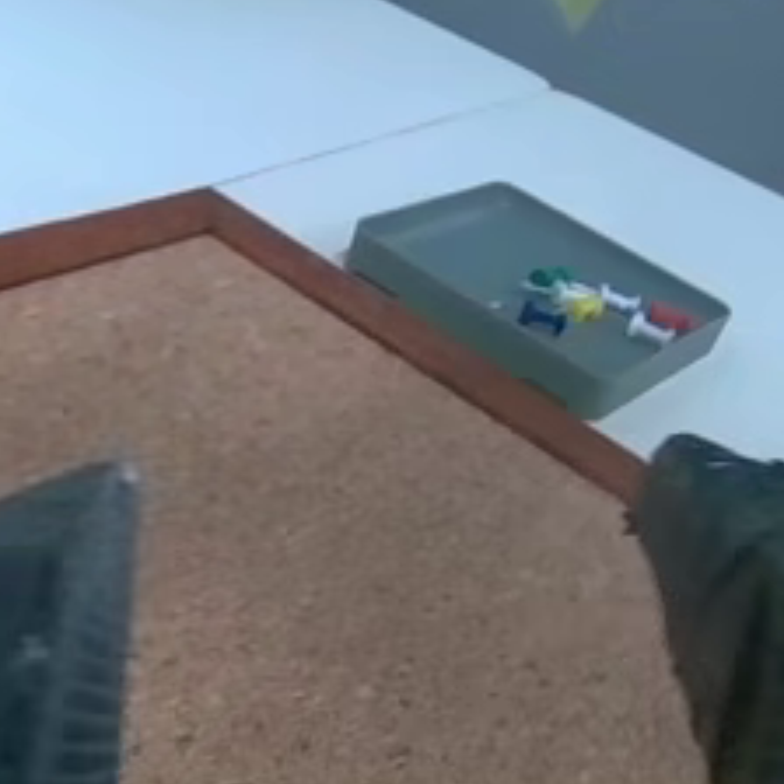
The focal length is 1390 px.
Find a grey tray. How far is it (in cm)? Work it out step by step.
Location: (453, 253)
Opposite edges: (389, 213), (674, 371)
Span in the image = √((674 − 389)² + (371 − 213)²) = 326 px
True span ≈ 9.8 cm
Depth = focal length × true span / span in the image = 1390 × 9.8 / 326 = 41.8 cm
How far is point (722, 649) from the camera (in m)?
0.087
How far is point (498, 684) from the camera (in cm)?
24.9
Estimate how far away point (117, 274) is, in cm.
34.5
